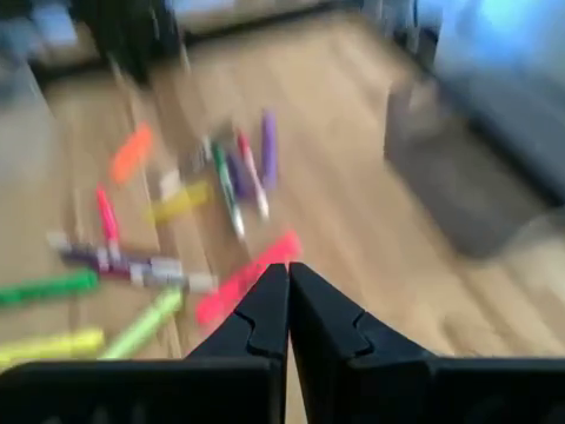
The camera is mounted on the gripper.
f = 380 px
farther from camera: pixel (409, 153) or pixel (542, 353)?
Pixel (409, 153) sits farther back.
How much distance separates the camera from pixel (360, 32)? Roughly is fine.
It's roughly 625 mm from the lens.
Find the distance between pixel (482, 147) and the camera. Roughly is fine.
Its depth is about 465 mm.
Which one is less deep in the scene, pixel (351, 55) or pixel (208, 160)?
Pixel (208, 160).
